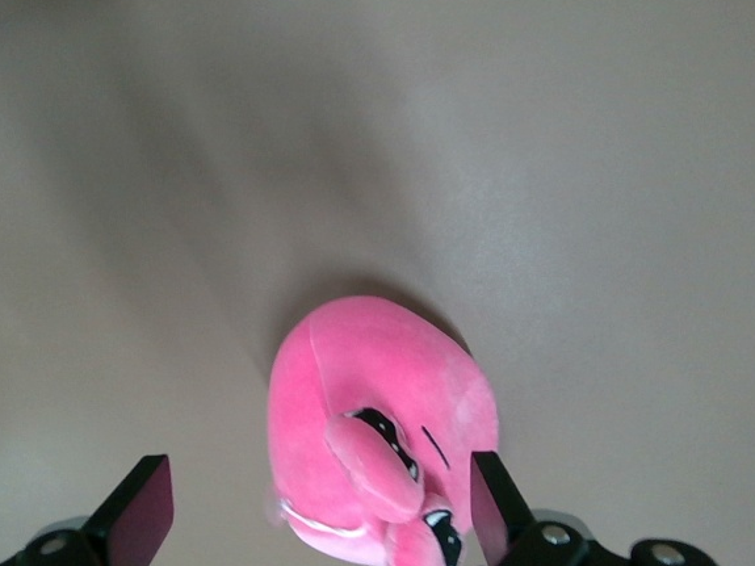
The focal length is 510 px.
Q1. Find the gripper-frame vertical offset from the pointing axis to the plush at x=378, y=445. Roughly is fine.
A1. down by 0.03 m

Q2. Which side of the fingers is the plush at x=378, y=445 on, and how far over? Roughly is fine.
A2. right by 0.02 m

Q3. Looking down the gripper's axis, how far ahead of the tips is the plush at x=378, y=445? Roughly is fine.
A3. 0.08 m

